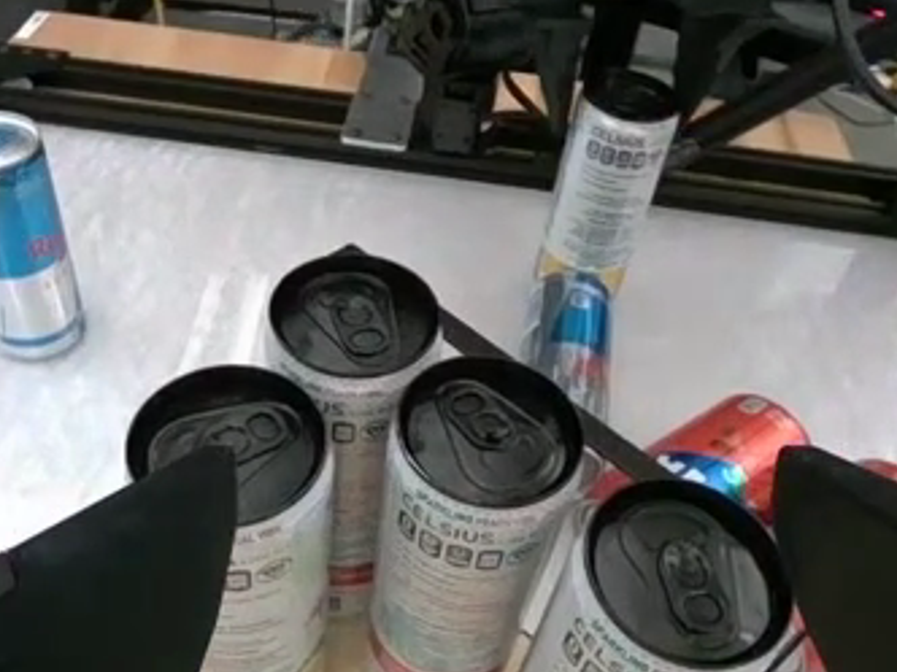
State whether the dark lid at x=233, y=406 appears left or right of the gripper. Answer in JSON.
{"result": "left"}
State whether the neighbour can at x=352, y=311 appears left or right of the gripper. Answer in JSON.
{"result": "left"}
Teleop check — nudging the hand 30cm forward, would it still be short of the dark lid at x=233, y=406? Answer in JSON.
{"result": false}
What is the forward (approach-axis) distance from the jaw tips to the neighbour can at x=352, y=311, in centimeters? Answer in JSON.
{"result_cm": 16.4}
